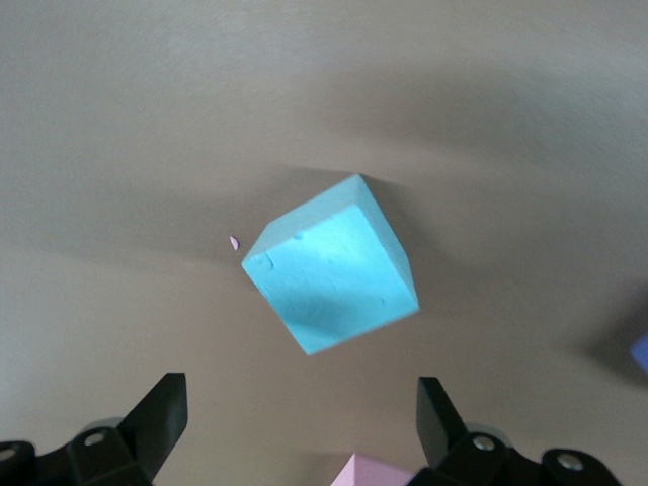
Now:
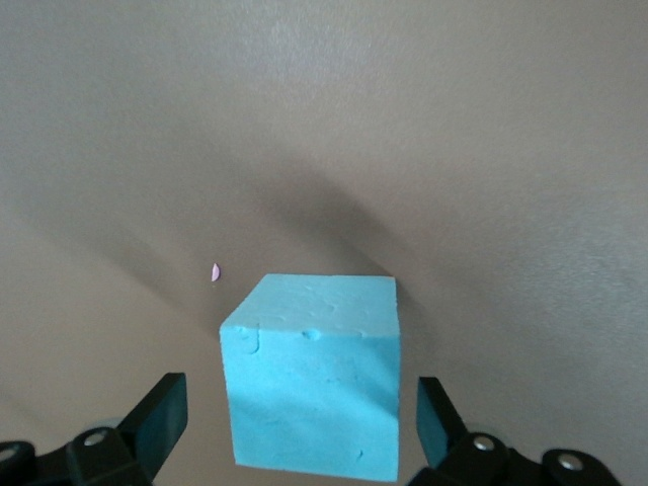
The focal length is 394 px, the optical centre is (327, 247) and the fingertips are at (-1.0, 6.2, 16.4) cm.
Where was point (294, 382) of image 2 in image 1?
[309, 274]
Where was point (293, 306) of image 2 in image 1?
[286, 228]
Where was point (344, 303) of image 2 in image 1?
[321, 206]
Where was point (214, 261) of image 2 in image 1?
[229, 234]
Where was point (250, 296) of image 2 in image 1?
[259, 239]
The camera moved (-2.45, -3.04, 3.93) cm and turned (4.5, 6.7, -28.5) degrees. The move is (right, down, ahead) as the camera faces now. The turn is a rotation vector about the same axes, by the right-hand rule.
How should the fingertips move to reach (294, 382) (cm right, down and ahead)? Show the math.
In image 1: (309, 274)
Lens distortion: small
Corrected for the turn = (309, 274) rotated by (-4.5, -6.7, 28.5) degrees = (245, 281)
Parallax in y = 281 - 382 = -101 px
Pixels from centre = 281 - 247 = 34 px
Depth = (focal length * move down - pixels from centre * move ahead) / parallax = (394 * (-3.04) - 34 * 3.93) / (-101) = (-1197.76 - 133.62) / (-101) = -1331.38 / (-101) = 13.2 cm
Right of the camera = (x - centre x) * depth / focal length = (294 - 327) * 13.2 / 394 = -1.1 cm
Down from the camera = (y - centre y) * depth / focal length = (382 - 247) * 13.2 / 394 = 4.5 cm
Offset = (right, down, depth) - fingertips = (-1.1, 4.5, 13.2) - (-1.0, 6.2, 16.4) = (-0.1, -1.7, -3.2) cm
Is that point where the fingertips would close? no
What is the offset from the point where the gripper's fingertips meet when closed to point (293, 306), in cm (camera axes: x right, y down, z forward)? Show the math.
In image 1: (286, 228)
Lens distortion: small
Corrected for the turn = (286, 228) rotated by (-4.5, -6.7, 28.5) degrees = (247, 229)
Parallax in y = 229 - 306 = -77 px
Pixels from centre = 229 - 247 = -18 px
Depth = (focal length * move down - pixels from centre * move ahead) / parallax = (394 * (-3.04) - (-18) * 3.93) / (-77) = (-1197.76 - (-70.74)) / (-77) = -1127.02 / (-77) = 14.6 cm
Right of the camera = (x - centre x) * depth / focal length = (293 - 327) * 14.6 / 394 = -1.3 cm
Down from the camera = (y - centre y) * depth / focal length = (306 - 247) * 14.6 / 394 = 2.2 cm
Offset = (right, down, depth) - fingertips = (-1.3, 2.2, 14.6) - (-1.0, 6.2, 16.4) = (-0.3, -4.0, -1.8) cm
Is that point where the fingertips would close? no
